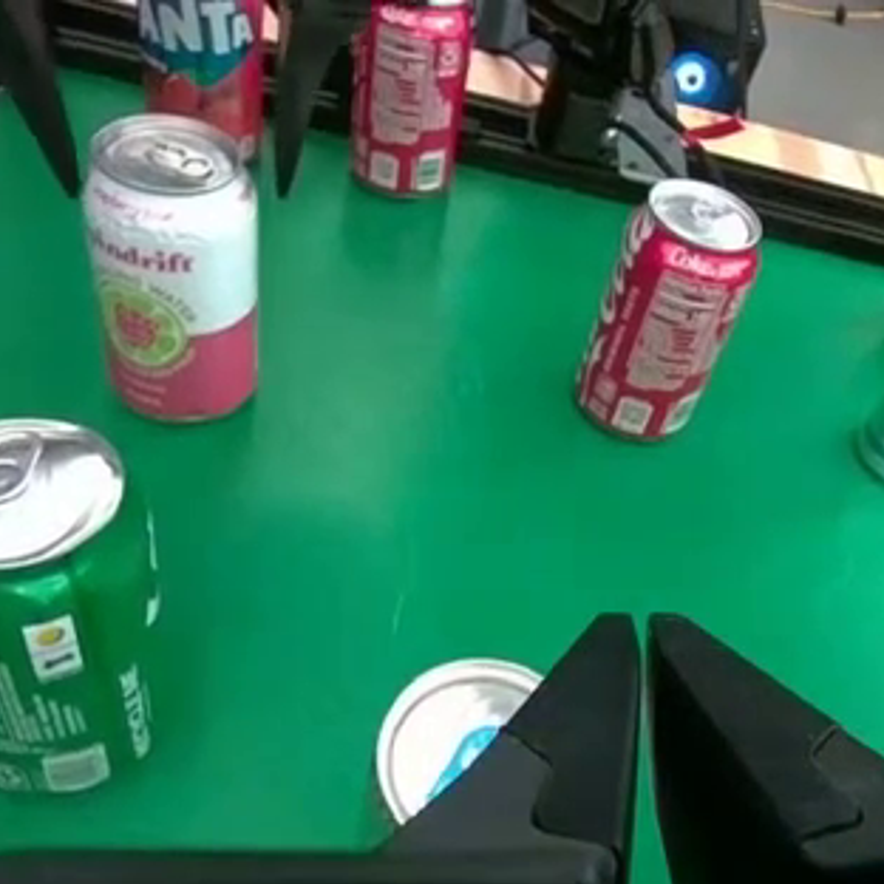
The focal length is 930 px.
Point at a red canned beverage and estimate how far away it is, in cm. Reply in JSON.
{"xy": [415, 43], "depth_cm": 50.4}
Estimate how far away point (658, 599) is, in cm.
42.8
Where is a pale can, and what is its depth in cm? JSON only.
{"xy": [168, 188], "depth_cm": 33.8}
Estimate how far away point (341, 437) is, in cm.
44.4
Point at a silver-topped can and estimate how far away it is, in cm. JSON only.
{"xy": [451, 709], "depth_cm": 22.2}
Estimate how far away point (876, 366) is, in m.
0.59
